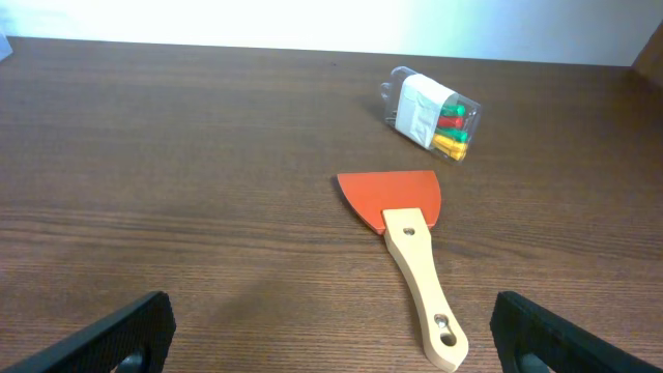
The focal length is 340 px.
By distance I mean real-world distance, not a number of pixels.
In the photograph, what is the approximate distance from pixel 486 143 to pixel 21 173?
499mm

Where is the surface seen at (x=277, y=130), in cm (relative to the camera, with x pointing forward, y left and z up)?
(40.2, 6.1, 6.6)

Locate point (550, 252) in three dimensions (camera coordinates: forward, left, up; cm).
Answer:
(29.0, -19.3, -5.8)

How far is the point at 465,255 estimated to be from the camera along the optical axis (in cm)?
28.2

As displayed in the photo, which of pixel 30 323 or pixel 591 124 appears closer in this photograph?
pixel 30 323

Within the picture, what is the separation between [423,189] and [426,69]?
309mm

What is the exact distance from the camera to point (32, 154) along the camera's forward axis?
34.4 cm

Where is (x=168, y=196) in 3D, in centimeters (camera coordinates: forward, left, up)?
(31.4, 15.0, -1.0)

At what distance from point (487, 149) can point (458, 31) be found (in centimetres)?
28.2

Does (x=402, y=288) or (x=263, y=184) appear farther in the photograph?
(x=263, y=184)

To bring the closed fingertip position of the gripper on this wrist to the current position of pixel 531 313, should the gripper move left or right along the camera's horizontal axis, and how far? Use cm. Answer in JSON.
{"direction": "right", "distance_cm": 4.7}

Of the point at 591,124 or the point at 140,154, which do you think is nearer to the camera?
the point at 140,154

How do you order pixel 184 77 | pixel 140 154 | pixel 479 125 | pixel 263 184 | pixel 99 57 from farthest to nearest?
pixel 99 57
pixel 184 77
pixel 479 125
pixel 140 154
pixel 263 184

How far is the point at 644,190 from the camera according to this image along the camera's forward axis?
0.359m

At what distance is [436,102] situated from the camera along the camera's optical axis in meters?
0.339

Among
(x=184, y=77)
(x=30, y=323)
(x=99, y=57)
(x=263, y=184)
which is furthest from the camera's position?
(x=99, y=57)

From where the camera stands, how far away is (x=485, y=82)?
1.738ft

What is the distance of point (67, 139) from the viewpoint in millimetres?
366

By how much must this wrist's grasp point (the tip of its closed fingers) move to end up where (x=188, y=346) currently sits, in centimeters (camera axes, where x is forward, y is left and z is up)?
(12.3, 9.1, -7.0)

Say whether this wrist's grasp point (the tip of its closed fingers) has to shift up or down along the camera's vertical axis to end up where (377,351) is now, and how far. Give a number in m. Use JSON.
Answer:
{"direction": "down", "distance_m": 0.075}

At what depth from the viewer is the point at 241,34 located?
1.861 ft

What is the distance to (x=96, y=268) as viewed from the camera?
25.4 cm

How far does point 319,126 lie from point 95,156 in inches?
9.59

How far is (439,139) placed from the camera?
0.363m

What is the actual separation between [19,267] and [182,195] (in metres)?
0.127

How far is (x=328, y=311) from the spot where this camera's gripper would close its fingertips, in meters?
0.156

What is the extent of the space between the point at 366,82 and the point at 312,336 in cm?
38.3
